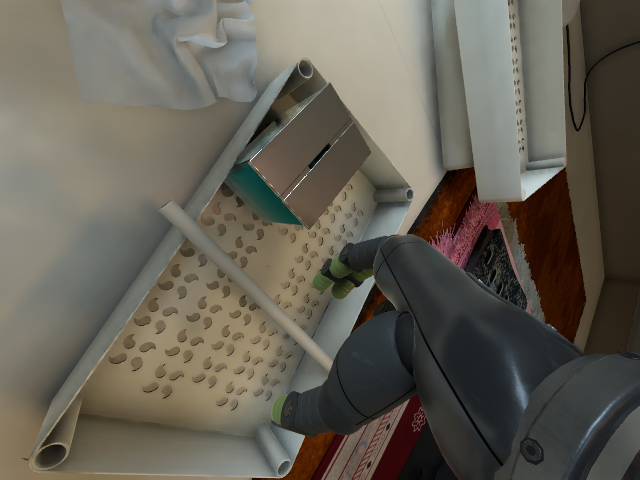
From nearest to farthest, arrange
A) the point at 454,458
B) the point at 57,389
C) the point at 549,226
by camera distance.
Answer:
the point at 454,458 < the point at 57,389 < the point at 549,226

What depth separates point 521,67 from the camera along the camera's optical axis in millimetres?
488

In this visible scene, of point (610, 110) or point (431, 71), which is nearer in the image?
point (431, 71)

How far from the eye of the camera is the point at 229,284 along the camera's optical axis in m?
0.278

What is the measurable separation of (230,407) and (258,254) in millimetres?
170

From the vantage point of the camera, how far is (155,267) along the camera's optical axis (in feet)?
0.673

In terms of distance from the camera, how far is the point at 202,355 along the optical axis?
268 mm

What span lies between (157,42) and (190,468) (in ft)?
1.168

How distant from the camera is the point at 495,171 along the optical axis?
1.321ft

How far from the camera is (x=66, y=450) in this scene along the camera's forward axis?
169 mm

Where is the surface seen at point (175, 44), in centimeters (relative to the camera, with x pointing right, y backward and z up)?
(-11.2, -20.6, 15.1)

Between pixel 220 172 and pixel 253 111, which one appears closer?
pixel 220 172

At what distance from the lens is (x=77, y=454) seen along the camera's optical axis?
0.183 m

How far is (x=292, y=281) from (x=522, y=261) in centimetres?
70.8

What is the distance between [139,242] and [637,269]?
2222 millimetres

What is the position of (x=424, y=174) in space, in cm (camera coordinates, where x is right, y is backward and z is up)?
(18.1, -46.0, 11.3)

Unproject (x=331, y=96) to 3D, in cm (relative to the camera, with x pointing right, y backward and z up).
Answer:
(1.0, -22.2, 12.0)

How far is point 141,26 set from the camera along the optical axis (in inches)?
8.55

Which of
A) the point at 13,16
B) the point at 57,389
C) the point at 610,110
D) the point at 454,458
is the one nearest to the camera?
the point at 454,458

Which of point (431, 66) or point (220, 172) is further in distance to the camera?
point (431, 66)

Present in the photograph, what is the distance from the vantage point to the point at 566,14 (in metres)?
0.660

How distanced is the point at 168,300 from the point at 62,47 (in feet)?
0.683

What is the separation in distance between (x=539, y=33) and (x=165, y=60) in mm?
591
